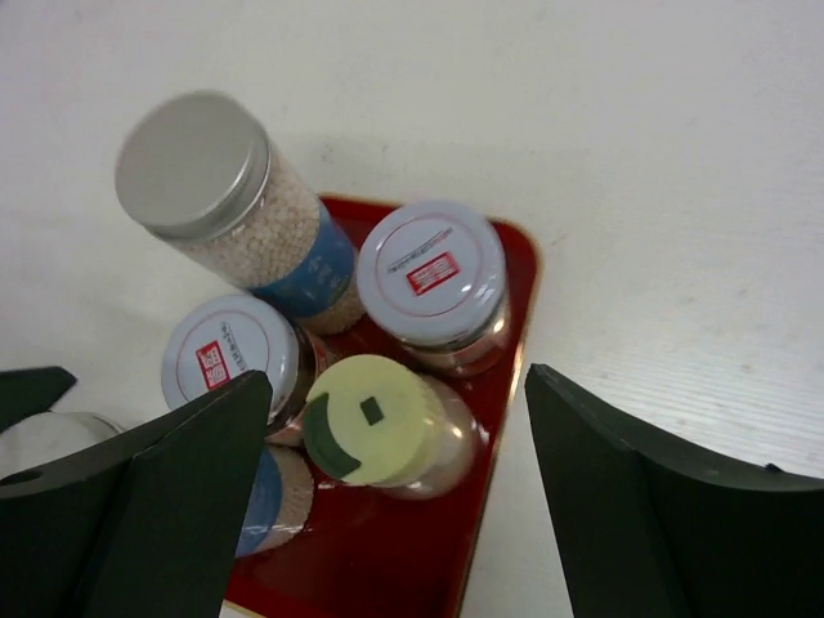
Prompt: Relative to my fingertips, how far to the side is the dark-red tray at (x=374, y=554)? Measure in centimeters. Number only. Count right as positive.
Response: -1.7

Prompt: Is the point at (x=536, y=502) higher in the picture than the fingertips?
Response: no

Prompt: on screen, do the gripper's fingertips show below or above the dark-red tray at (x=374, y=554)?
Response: above

